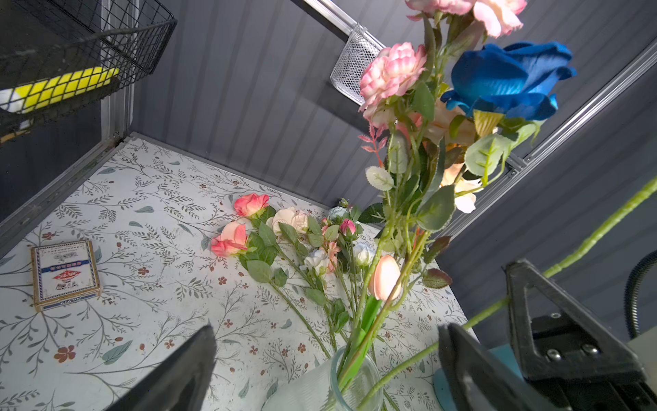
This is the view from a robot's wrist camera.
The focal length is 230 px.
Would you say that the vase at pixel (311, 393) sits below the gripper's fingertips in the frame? yes
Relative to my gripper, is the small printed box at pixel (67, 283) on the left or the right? left
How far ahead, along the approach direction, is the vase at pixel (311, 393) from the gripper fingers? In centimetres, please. 9.4 centimetres
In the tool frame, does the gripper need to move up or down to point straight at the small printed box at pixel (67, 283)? down
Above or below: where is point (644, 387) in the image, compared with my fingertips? below
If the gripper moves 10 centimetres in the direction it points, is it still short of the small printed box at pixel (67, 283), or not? yes
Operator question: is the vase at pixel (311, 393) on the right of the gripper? no
